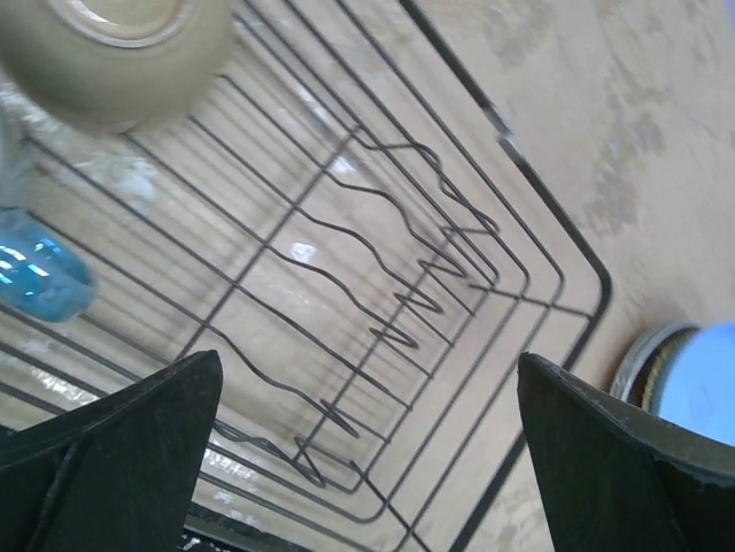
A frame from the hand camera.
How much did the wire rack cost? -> Can't tell from the photo.
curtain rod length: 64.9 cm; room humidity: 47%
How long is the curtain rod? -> The curtain rod is 64.9 cm long.
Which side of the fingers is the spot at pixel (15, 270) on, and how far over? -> left by 12.2 centimetres
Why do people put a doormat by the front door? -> It lets people wipe dirt off their shoes before coming inside.
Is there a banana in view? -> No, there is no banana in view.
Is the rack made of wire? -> Yes, it is.
